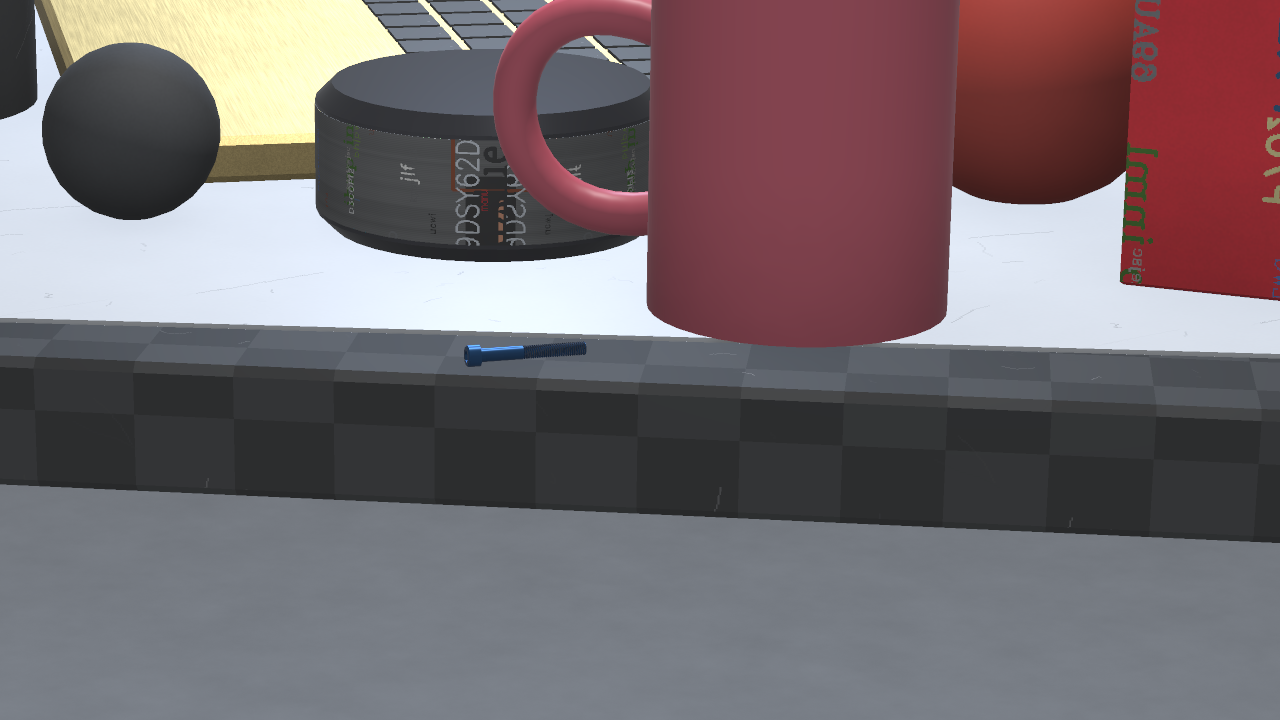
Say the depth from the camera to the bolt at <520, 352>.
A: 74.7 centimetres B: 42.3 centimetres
A: 74.7 centimetres
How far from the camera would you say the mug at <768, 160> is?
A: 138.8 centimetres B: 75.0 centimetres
B: 75.0 centimetres
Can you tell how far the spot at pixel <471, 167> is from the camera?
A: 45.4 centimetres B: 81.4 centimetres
B: 81.4 centimetres
